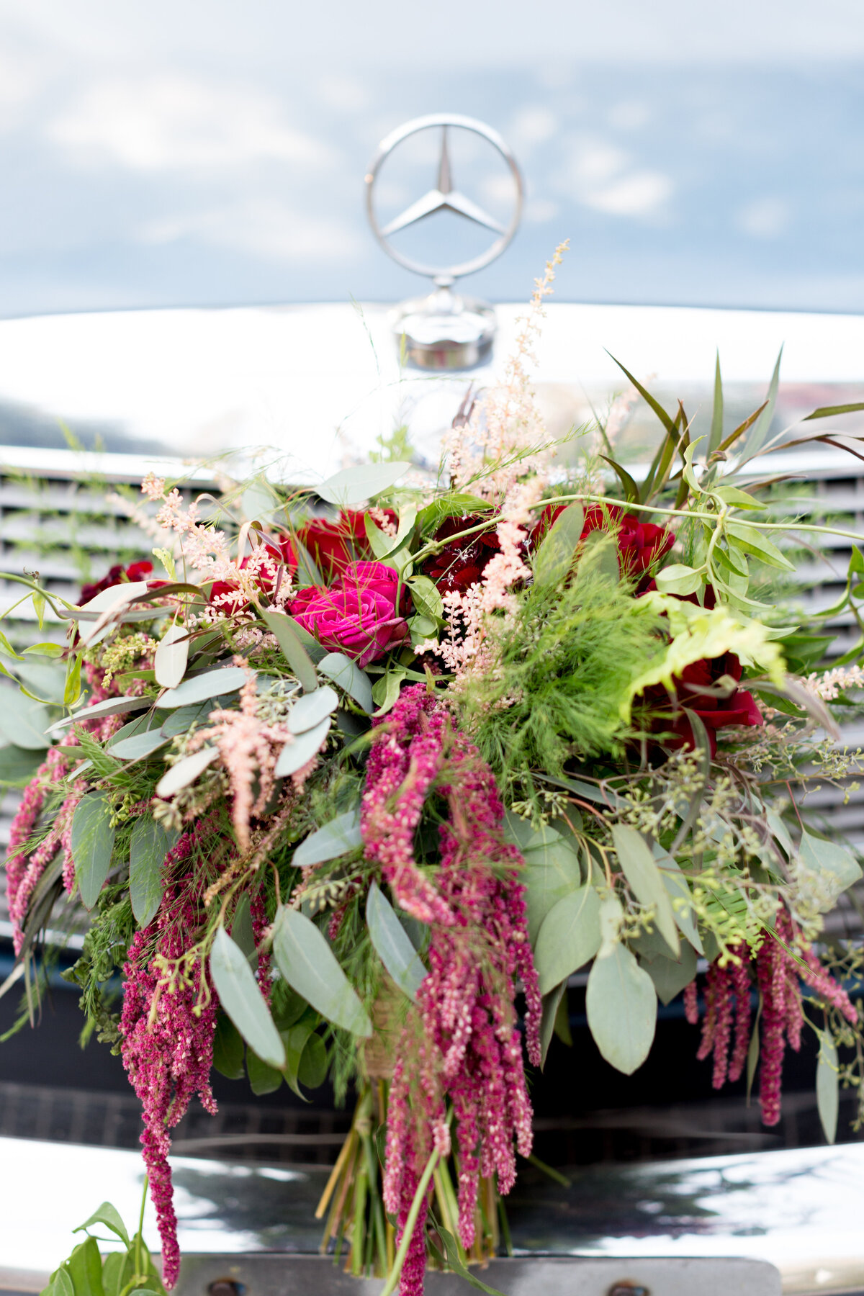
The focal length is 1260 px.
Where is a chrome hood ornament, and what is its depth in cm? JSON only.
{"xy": [443, 307], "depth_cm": 58.6}
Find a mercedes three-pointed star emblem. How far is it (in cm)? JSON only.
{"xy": [444, 197], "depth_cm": 56.9}
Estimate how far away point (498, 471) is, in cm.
35.1
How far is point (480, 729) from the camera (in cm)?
33.0
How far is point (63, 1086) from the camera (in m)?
0.52
